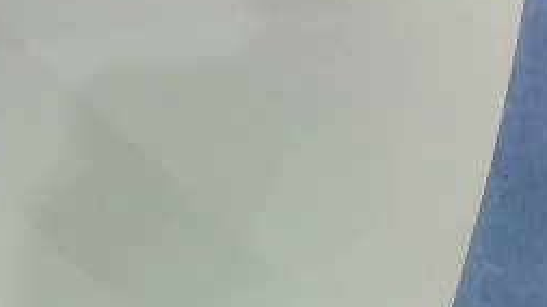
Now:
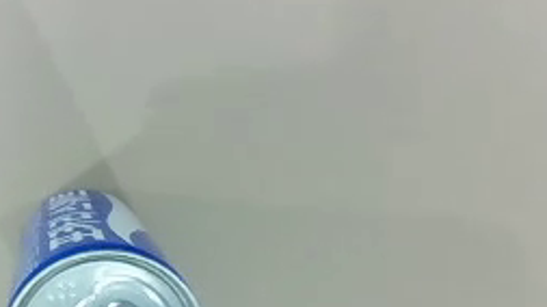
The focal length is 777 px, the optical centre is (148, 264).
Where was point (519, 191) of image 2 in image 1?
out of view
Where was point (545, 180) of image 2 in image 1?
out of view
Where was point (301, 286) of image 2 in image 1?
out of view
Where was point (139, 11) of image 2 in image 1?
out of view
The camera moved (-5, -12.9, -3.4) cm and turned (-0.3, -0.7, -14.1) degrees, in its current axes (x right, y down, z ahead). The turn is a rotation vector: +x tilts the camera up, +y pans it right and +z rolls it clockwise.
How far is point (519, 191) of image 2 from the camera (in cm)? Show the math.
Same point in image 1: out of view, so can't triangulate
Depth by eye: about 35.3 cm
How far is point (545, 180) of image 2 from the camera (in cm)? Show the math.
Same point in image 1: out of view, so can't triangulate
Depth by eye: about 35.5 cm
